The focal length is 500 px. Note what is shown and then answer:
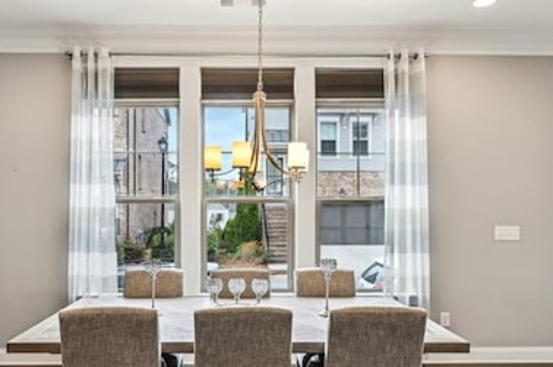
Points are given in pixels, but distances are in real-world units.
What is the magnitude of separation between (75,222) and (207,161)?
5.48 ft

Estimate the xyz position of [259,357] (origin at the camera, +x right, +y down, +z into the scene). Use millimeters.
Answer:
(-74, 733, 2084)

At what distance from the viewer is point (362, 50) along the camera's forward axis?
448 cm

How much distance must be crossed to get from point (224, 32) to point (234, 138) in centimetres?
88

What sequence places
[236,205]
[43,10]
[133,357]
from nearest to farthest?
1. [133,357]
2. [43,10]
3. [236,205]

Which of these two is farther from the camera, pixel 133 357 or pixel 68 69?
pixel 68 69

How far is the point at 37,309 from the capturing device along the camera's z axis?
3.95 m

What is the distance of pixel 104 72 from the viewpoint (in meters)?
4.03

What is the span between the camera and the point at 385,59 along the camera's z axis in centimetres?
448

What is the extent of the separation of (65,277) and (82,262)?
266 mm

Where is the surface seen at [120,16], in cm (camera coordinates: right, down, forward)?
(-123, -131, 389)

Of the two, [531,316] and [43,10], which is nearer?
[43,10]

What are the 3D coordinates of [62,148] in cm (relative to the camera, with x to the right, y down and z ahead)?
(-181, -30, 406)

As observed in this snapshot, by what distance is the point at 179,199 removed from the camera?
4260mm

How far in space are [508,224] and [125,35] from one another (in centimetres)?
363

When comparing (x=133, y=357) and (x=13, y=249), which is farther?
(x=13, y=249)

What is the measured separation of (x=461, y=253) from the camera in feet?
14.8

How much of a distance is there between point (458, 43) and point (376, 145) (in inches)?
42.7

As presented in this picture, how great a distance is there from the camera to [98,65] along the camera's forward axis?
402 cm

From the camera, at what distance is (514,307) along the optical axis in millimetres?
4553

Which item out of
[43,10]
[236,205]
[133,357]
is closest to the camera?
[133,357]

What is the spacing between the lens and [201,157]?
429 cm

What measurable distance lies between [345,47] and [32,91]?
105 inches
